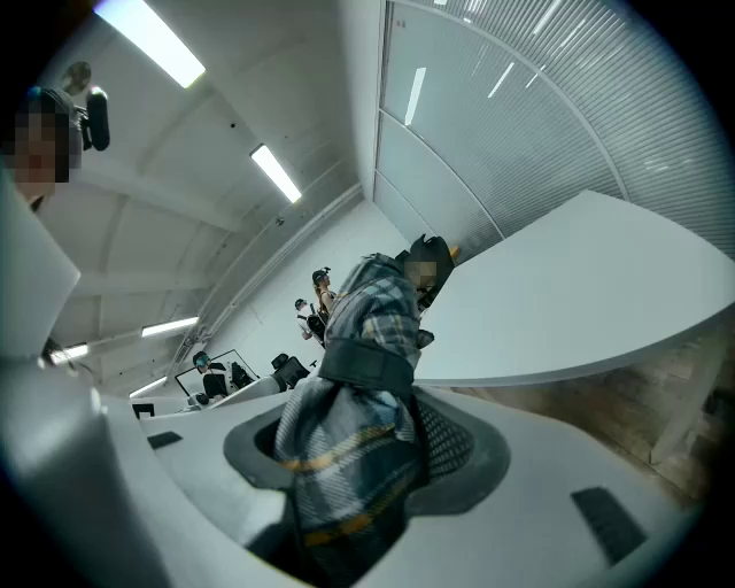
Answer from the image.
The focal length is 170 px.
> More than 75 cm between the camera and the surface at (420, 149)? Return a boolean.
True
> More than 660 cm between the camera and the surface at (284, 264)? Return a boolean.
False
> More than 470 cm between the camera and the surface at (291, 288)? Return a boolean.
False
